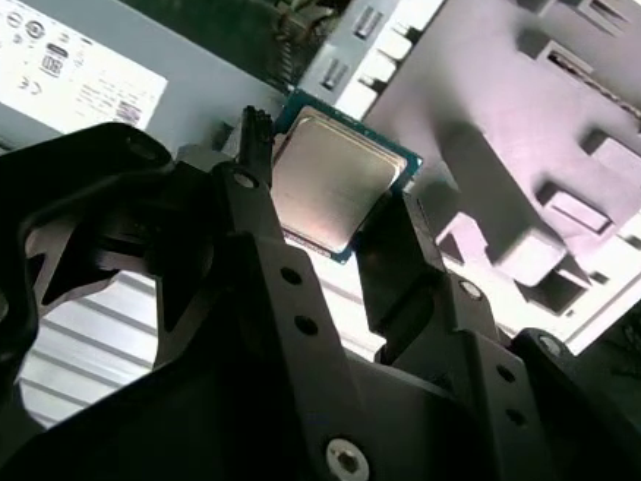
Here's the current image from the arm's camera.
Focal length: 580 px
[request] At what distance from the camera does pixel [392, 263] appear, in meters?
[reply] 0.142
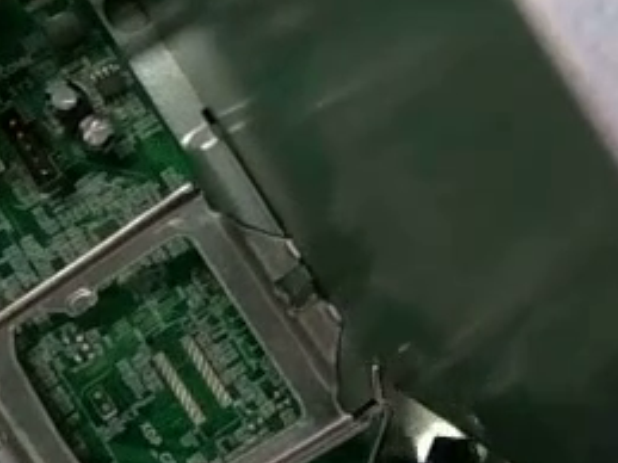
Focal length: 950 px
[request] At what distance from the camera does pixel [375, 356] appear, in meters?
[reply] 0.171
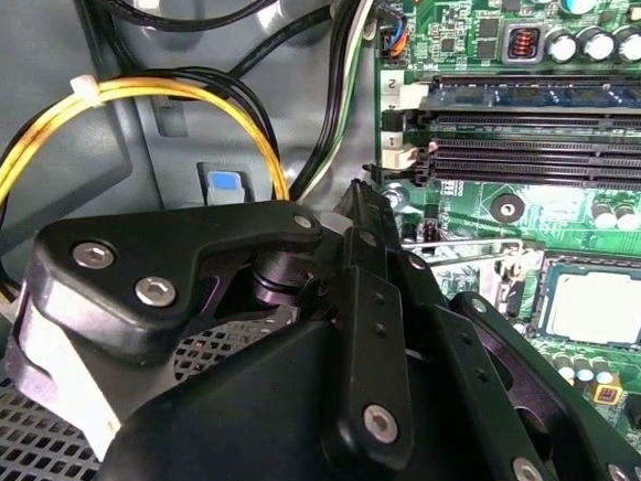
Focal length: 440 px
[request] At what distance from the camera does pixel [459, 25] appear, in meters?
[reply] 0.133
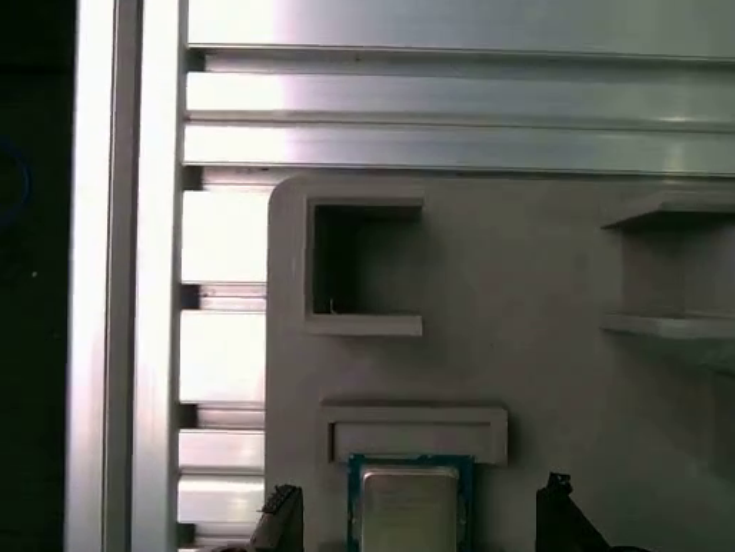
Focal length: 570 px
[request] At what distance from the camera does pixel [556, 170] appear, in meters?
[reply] 0.189
